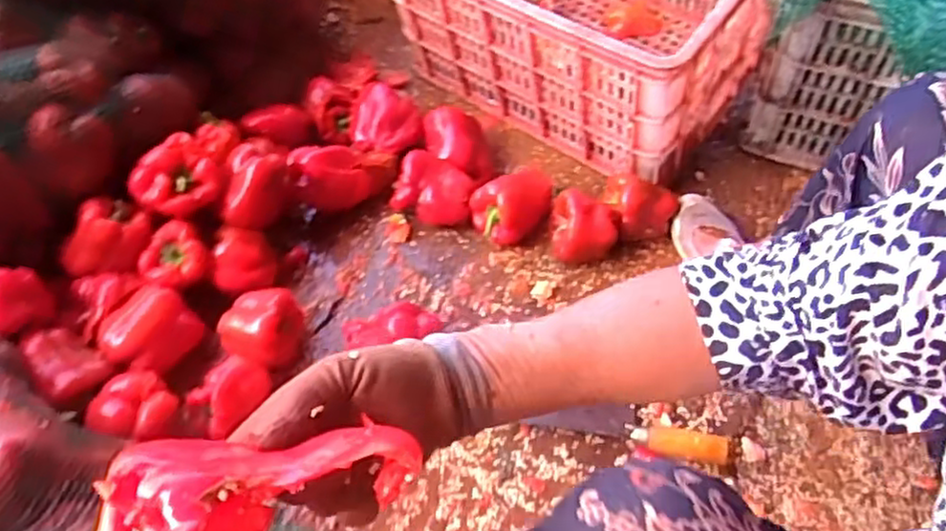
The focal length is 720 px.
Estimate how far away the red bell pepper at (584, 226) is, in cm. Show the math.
Opposite edges: (579, 189), (579, 264)
Actual span ≈ 10.2 cm
Apparent span = 264 - 189 = 75 px
Distance from the camera = focal length × actual span / apparent span = 720 × 10.2 / 75 = 97.9 cm
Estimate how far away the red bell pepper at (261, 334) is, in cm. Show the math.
Opposite edges: (216, 329), (306, 329)
Actual span ≈ 10.7 cm
Apparent span = 306 - 216 = 90 px
Distance from the camera = focal length × actual span / apparent span = 720 × 10.7 / 90 = 85.6 cm
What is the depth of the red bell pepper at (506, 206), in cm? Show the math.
Opposite edges: (469, 206), (550, 206)
Actual span ≈ 11.4 cm
Apparent span = 550 - 469 = 81 px
Distance from the camera = focal length × actual span / apparent span = 720 × 11.4 / 81 = 101.3 cm
